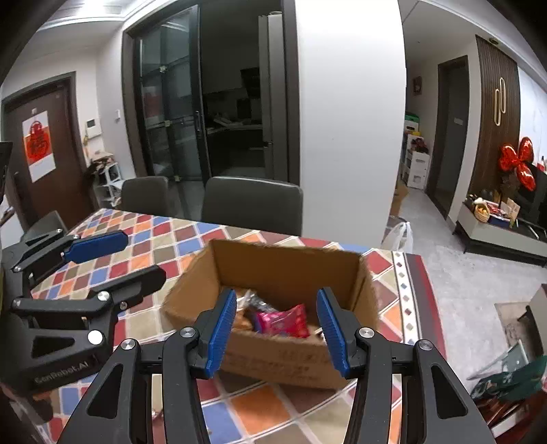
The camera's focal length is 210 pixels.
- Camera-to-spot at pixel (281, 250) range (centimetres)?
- Approx. 29.9 cm
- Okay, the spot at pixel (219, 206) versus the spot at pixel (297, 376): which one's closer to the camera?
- The spot at pixel (297, 376)
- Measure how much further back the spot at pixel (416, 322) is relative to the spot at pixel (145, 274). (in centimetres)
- Approx. 20.8 cm
